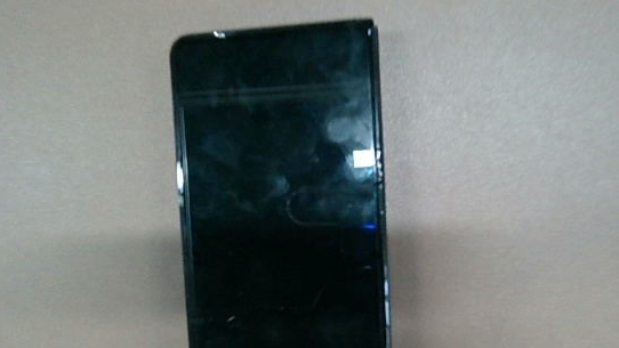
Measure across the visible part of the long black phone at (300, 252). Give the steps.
Real size ≈ 6.3 cm
Edges: (183, 259), (386, 248)
Size in pixels = √((386 − 183)² + (259 − 248)²) = 203 px
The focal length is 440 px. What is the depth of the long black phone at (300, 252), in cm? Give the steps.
Depth = focal length × real size / size in pixels = 440 × 6.3 / 203 = 13.7 cm
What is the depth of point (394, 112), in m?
0.158
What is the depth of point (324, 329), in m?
0.133
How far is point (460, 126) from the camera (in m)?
0.156
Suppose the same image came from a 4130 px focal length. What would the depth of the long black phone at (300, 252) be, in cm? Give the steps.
Depth = focal length × real size / size in pixels = 4130 × 6.3 / 203 = 128.2 cm
